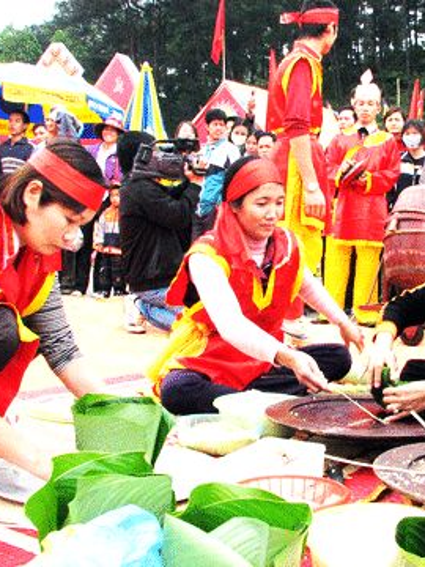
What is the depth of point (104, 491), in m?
1.283
